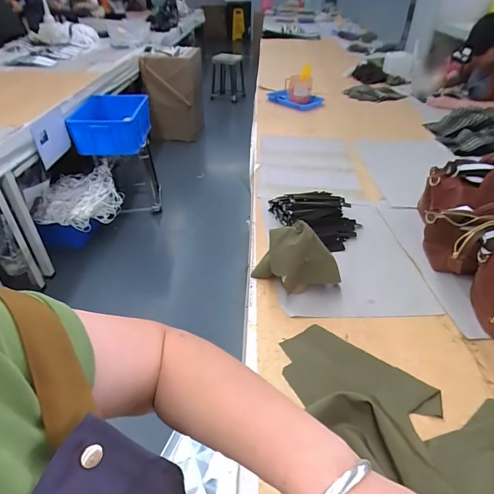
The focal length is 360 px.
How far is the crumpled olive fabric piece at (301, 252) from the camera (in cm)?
79.0
